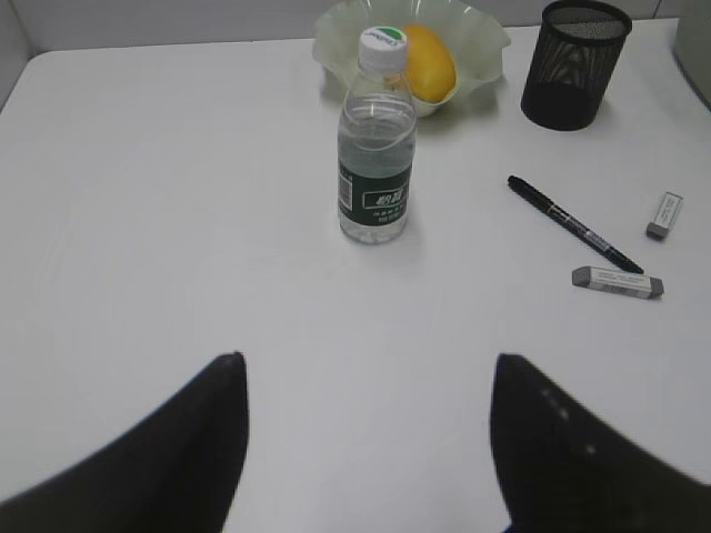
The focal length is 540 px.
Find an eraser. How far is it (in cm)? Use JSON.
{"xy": [638, 285], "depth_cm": 42.5}
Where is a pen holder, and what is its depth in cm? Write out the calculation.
Location: (551, 86)
Edge pixels: (534, 55), (610, 74)
Size in pixels = √((610 - 534)² + (74 - 55)²) = 78 px
Physical size ≈ 7.3 cm
Depth = focal length × physical size / size in pixels = 540 × 7.3 / 78 = 50.5 cm
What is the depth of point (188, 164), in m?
0.524
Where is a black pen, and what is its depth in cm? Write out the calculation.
Location: (537, 199)
Edge pixels: (509, 179), (640, 273)
Size in pixels = √((640 - 509)² + (273 - 179)²) = 161 px
Physical size ≈ 13.7 cm
Depth = focal length × physical size / size in pixels = 540 × 13.7 / 161 = 46.0 cm
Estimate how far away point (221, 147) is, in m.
0.541
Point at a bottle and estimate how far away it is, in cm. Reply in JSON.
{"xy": [379, 119], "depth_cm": 37.5}
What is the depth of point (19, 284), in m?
0.429
